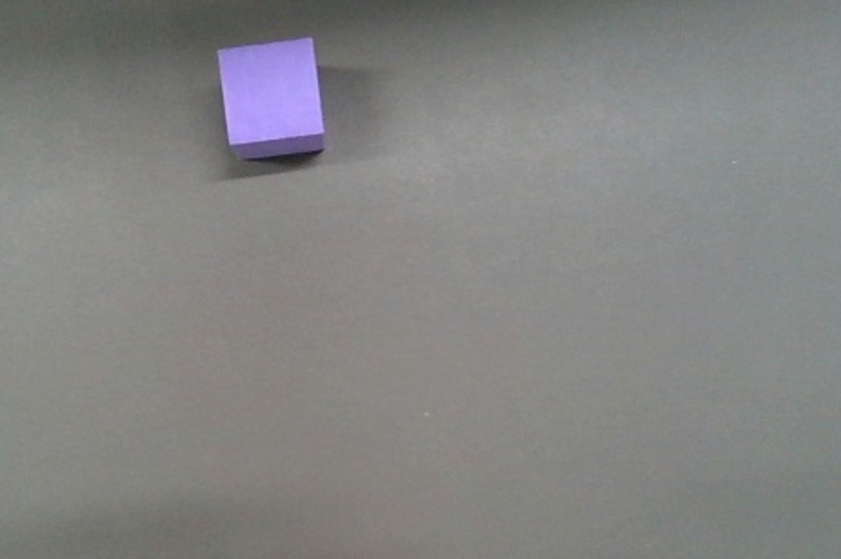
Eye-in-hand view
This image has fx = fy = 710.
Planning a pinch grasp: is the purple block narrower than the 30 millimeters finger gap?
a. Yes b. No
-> b
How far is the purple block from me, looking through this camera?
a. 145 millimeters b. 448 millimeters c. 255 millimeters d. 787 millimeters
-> b
